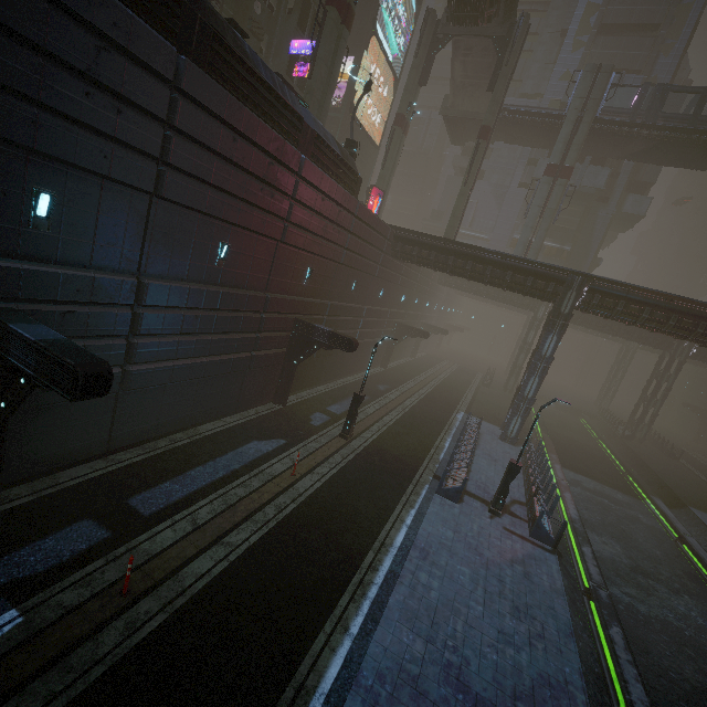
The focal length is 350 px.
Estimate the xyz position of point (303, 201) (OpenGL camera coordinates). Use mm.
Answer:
(-2228, 6734, -15672)

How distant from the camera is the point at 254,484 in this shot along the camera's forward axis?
488 inches

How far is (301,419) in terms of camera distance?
18578mm

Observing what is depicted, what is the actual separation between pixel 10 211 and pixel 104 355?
160 inches

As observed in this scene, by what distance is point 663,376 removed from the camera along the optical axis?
121ft

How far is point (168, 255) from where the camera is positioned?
36.3ft

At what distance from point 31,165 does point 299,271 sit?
1103 cm

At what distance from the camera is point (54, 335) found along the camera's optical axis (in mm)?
7113

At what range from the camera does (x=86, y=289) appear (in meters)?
9.13

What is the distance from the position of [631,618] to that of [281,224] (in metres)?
20.5

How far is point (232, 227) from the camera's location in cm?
1292

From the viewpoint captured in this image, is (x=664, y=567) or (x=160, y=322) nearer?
(x=160, y=322)

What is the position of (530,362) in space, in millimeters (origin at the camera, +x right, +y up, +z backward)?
(13080, -693, -26078)

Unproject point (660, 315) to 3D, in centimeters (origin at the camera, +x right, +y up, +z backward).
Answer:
(1791, 223, -2066)

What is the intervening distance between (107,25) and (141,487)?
456 inches

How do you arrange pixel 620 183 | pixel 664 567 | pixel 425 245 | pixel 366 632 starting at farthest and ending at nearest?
1. pixel 620 183
2. pixel 425 245
3. pixel 664 567
4. pixel 366 632

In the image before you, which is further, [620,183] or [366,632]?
[620,183]

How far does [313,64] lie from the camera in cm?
1964

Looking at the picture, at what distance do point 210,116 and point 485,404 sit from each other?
31276 mm

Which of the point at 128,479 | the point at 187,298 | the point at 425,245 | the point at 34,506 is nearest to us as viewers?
the point at 34,506

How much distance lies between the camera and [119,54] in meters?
8.07

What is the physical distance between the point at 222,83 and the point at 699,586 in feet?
94.6

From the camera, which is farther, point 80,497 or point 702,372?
point 702,372
